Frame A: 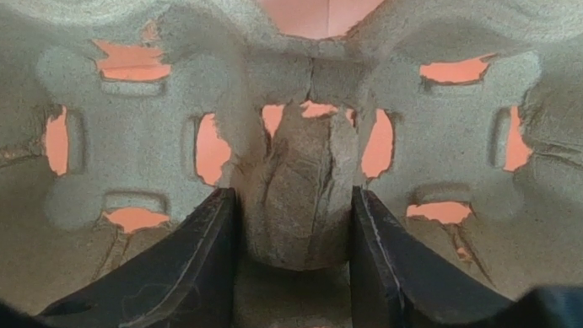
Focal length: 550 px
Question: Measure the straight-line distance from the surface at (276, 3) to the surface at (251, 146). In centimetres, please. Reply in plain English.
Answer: Around 16.0 cm, point to point.

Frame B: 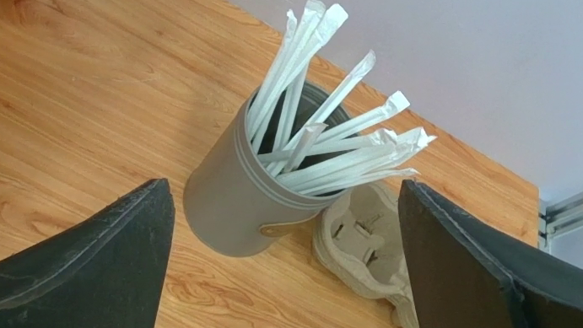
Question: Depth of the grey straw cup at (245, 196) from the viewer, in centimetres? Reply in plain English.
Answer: Roughly 42.9 cm from the viewpoint.

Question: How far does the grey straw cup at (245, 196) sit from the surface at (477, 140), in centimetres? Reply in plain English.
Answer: Roughly 41.6 cm in a straight line.

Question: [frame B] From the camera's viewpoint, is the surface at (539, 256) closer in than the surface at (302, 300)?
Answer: Yep

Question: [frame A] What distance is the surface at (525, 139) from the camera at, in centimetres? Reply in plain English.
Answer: 16.9 cm or so.

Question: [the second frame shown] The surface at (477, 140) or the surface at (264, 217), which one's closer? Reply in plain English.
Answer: The surface at (264, 217), by the look of it.

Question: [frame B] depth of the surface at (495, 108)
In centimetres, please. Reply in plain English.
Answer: Its depth is about 67.3 cm.

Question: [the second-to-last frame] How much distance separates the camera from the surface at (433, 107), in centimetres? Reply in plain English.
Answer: Roughly 16.3 cm from the viewpoint.

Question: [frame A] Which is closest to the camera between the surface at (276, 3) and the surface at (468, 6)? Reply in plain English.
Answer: Looks like the surface at (468, 6).

